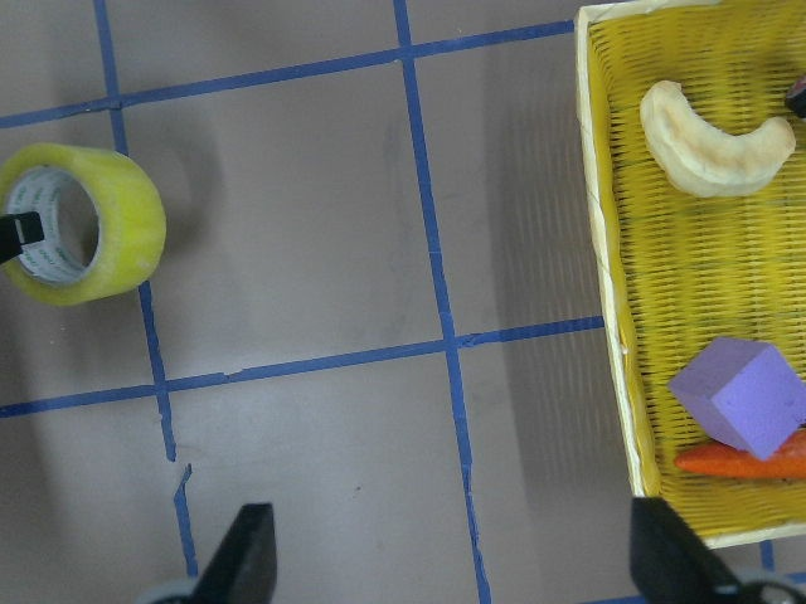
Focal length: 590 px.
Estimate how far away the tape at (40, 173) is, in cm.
41.4
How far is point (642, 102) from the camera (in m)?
0.440
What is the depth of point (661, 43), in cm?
43.8
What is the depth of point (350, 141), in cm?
47.1
